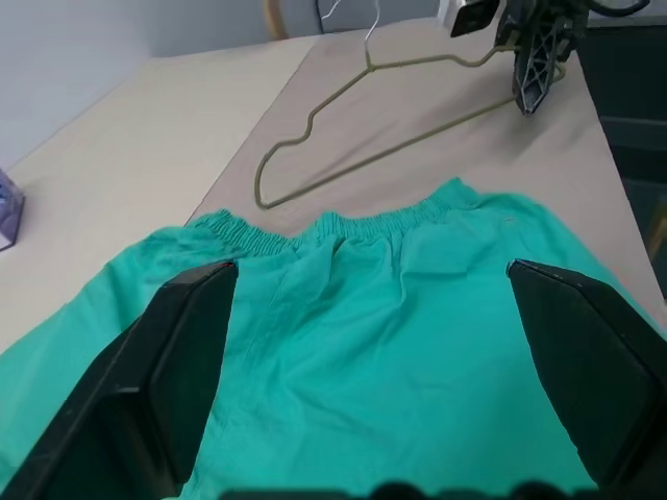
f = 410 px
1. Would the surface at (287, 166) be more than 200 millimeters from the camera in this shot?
yes
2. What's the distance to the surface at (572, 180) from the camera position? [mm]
318 millimeters
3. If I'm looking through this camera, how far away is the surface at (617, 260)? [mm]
256 millimeters
